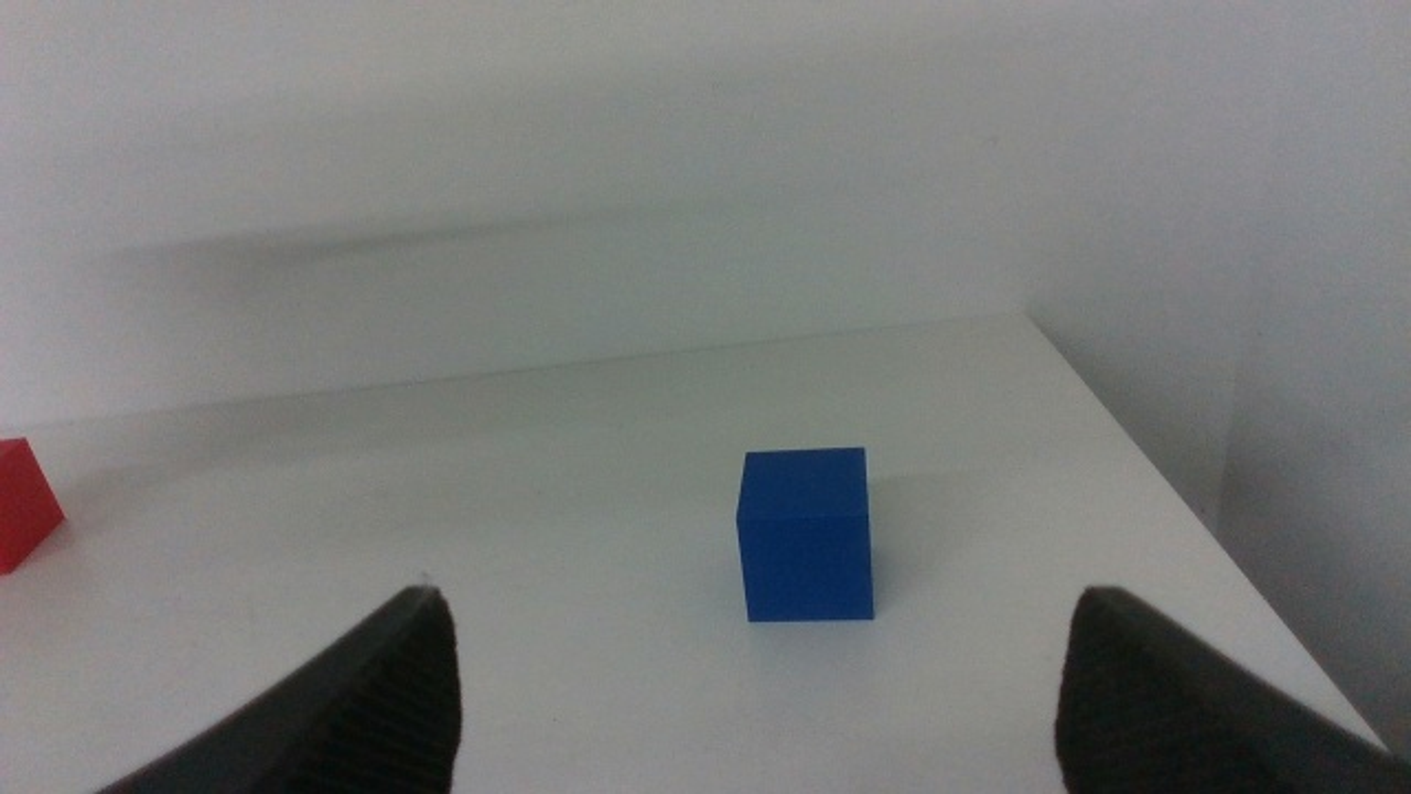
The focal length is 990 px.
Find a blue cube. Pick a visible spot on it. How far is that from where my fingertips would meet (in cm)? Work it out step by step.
Where the fingertips would meet: at (752, 670), depth ~ 11.9 cm
Blue cube: at (801, 517), depth ~ 36.7 cm
Ahead = object depth - fingertip depth = 36.7 - 11.9 = 24.8 cm
Right of the fingertips ~ 3.3 cm
Down from the fingertips ~ 1.0 cm
Straight-line distance = sqrt(ahead**2 + right**2 + down**2) = sqrt(24.8**2 + 3.3**2 + 1.0**2) = 25.0 cm
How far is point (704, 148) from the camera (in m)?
0.583
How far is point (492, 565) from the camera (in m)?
0.453
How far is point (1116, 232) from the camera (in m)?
0.616
